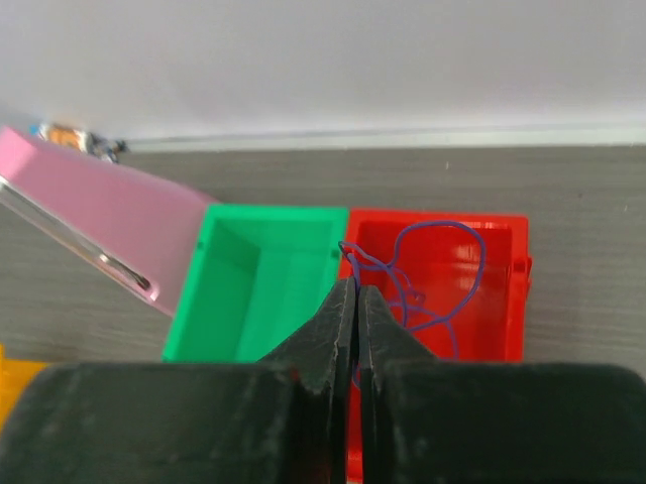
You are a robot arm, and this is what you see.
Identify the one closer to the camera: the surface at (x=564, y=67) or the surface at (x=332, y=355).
surface at (x=332, y=355)
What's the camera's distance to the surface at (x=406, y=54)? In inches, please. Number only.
13.3
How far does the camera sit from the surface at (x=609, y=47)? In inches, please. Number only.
11.3
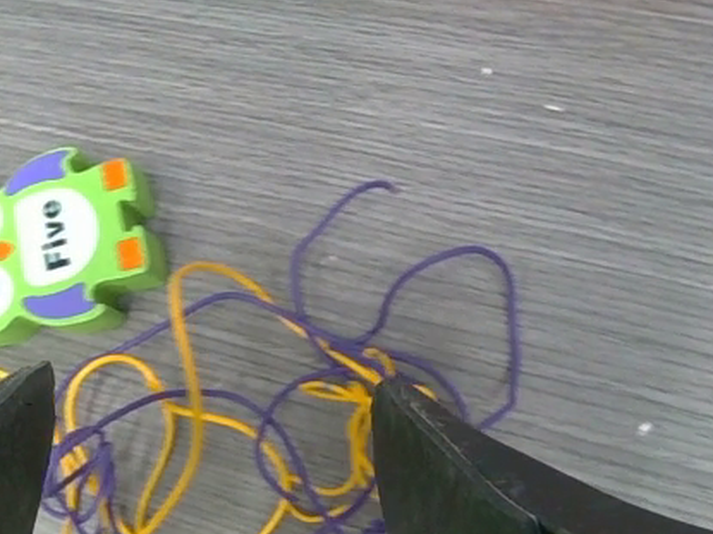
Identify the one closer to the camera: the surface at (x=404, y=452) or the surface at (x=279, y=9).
surface at (x=404, y=452)
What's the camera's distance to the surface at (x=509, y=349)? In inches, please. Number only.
8.3
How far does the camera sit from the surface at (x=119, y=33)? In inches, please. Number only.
9.6
